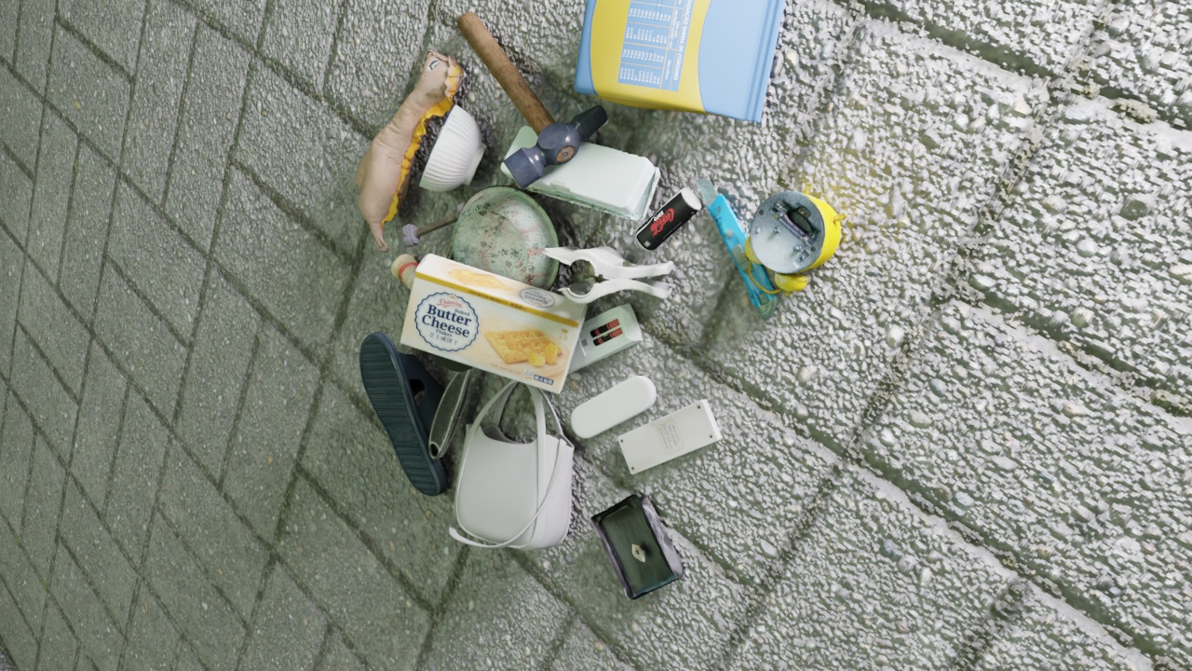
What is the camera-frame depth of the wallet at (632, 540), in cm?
105.3
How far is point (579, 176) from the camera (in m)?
0.971
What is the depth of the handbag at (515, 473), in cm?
114.2
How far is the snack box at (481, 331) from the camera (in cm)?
103.9
